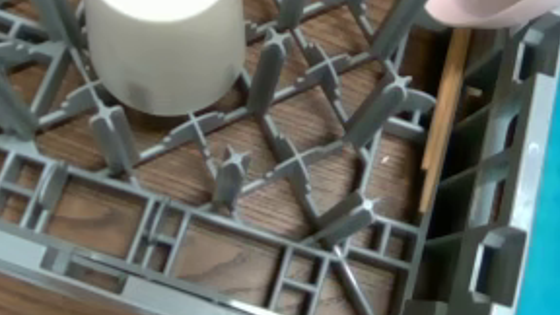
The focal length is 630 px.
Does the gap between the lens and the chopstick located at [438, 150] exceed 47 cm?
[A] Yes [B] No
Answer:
B
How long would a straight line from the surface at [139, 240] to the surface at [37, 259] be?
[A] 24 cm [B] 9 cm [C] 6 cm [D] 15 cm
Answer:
B
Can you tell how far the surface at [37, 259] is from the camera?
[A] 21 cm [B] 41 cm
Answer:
A
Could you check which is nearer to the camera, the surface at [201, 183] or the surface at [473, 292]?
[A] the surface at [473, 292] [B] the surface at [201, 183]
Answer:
A
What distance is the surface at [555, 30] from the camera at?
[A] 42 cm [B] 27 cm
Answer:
B
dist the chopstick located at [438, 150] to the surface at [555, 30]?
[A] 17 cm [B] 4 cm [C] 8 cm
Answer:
C
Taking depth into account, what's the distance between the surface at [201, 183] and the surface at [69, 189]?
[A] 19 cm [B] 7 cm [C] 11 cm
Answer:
B
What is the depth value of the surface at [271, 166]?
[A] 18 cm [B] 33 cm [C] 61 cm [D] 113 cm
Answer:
B
